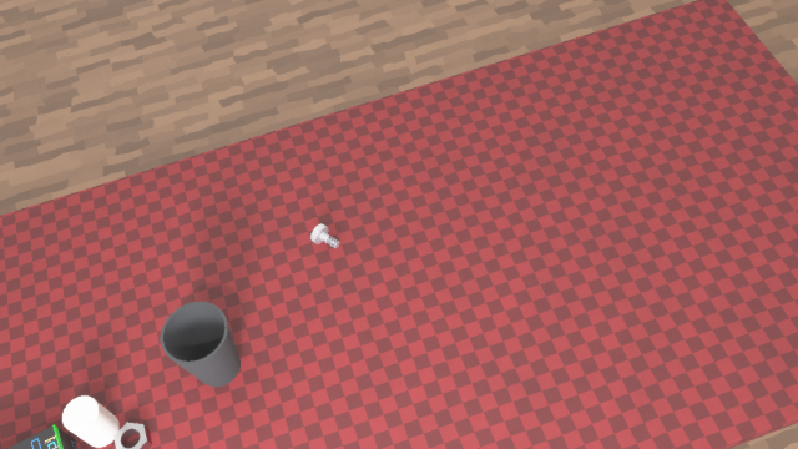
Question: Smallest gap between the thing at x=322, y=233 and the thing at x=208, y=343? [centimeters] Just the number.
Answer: 15.3

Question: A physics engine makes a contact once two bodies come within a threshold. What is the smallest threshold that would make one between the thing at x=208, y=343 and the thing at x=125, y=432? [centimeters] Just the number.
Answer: 7.0

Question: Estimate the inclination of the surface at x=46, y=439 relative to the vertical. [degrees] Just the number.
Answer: 90

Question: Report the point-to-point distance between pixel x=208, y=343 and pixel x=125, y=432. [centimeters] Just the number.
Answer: 12.4

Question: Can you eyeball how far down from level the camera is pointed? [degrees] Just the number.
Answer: 58

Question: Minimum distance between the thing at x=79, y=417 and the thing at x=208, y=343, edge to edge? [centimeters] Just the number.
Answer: 8.8

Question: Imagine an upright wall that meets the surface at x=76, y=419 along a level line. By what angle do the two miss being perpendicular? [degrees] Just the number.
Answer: 0

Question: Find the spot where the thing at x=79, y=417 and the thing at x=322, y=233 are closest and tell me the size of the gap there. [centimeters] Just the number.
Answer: 28.9

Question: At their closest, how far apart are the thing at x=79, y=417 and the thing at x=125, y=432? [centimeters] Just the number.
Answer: 0.6

